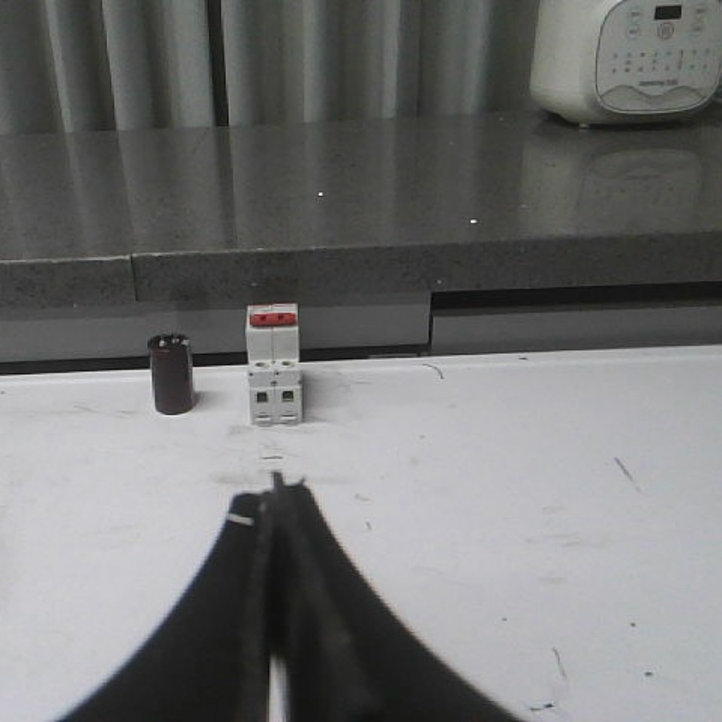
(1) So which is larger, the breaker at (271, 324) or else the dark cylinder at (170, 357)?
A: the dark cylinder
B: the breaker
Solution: B
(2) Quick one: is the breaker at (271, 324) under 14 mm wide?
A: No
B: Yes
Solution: A
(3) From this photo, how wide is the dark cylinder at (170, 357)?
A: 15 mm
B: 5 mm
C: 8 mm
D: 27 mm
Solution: D
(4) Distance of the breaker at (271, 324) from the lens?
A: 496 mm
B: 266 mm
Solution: A
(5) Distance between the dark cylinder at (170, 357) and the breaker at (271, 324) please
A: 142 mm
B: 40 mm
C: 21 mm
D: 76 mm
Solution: D
